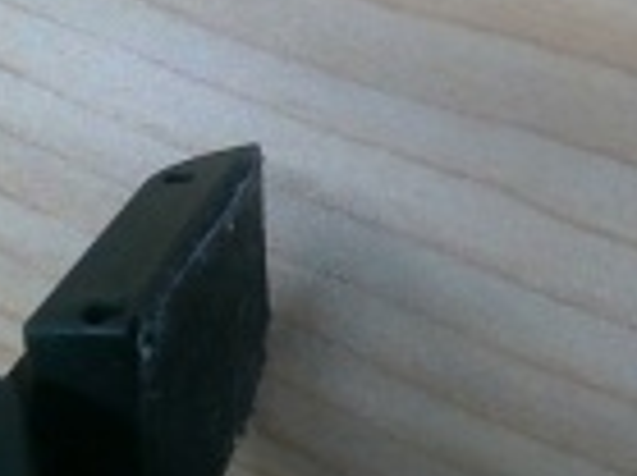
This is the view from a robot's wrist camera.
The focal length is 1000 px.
Which is more close to camera, the point at (144,409) or the point at (400,427)?
the point at (144,409)
In this picture, how far from the camera is the point at (11,6)?
about 5.1 inches
Along the viewing direction, how far away is the point at (139,286)?
about 2.8 inches
Estimate how far from the lens the point at (428,441) is.
about 4.1 inches
what depth is the point at (350,464) at
about 4.1 inches
